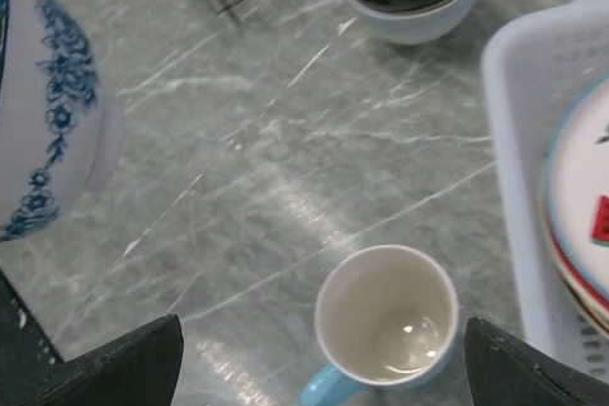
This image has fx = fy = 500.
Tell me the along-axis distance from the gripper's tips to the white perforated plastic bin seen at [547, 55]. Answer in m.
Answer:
0.242 metres
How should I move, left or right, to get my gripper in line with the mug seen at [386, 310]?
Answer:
right
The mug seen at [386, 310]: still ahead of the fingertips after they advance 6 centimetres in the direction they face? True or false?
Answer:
true
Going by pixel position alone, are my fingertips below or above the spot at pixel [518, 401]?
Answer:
above
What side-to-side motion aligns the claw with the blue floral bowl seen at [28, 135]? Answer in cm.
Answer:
left by 10.2 centimetres
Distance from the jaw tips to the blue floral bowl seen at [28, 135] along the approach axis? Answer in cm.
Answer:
6.2 centimetres
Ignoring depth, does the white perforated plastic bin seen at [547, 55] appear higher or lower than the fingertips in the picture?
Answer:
higher
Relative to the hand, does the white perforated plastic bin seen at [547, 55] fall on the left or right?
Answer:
right
